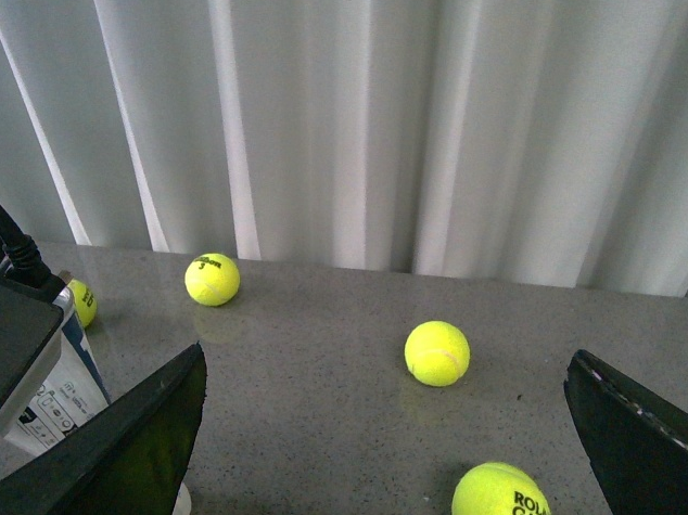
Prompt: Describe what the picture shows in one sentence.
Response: Several yellow tennis balls sit on a dark grey surface in front of a pale curtain, with a labelled object at the left and dark gripper jaws at the lower edges.

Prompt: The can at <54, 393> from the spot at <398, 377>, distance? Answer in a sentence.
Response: The 3D distance between the can at <54, 393> and the spot at <398, 377> comes to 0.331 meters.

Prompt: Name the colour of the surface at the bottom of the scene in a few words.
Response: Dark grey

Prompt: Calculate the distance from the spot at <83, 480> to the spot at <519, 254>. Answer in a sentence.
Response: The estimated distance from the spot at <519, 254> to the spot at <83, 480> is 0.668 meters.

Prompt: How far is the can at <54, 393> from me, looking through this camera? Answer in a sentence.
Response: The distance between the camera and the can at <54, 393> comes out to 0.231 meters.

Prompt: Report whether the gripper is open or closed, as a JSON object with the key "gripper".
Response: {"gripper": "open"}

